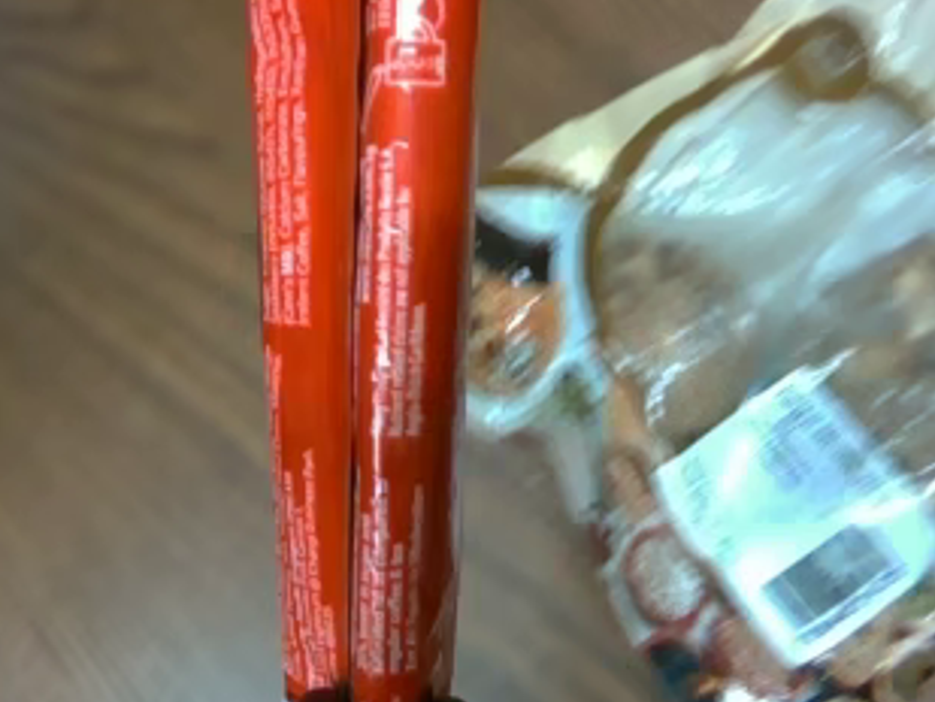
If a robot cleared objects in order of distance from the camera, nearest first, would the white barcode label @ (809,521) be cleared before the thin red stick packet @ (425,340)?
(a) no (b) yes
a
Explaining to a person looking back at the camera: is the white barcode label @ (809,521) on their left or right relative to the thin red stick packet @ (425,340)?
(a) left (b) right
a
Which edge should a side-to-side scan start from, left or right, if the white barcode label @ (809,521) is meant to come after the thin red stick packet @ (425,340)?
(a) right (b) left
b
